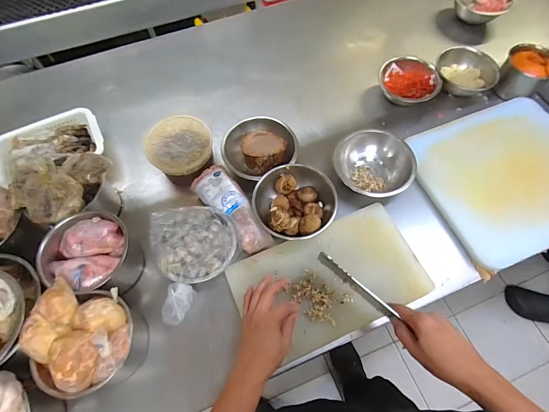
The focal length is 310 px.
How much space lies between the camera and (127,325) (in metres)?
0.51

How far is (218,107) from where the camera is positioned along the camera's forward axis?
843mm

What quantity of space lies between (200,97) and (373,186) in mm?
519

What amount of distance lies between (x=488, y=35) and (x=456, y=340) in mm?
989

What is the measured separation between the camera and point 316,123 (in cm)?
81.1

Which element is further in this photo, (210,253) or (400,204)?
(400,204)

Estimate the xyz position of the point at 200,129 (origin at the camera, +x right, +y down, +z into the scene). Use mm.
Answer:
(-167, -172, 710)

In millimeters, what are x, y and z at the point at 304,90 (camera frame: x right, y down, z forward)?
(80, -311, 843)

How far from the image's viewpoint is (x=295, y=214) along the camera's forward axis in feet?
2.22

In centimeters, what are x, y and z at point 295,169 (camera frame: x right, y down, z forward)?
(4.8, -8.4, 71.5)

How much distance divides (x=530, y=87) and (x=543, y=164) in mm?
225

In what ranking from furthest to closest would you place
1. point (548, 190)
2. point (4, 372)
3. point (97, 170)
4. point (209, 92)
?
point (209, 92) > point (548, 190) > point (97, 170) > point (4, 372)

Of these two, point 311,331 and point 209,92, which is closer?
point 311,331

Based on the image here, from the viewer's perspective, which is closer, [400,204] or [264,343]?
[264,343]

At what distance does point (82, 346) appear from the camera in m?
0.47

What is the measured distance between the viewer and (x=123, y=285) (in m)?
0.62

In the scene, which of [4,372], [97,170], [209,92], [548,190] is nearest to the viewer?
[4,372]

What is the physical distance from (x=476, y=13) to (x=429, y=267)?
77.5cm

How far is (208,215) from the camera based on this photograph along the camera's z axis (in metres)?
0.64

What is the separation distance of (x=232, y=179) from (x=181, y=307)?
28.2cm

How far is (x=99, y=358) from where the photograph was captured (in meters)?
0.47

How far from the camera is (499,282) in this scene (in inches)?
56.69

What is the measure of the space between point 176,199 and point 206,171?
117 millimetres
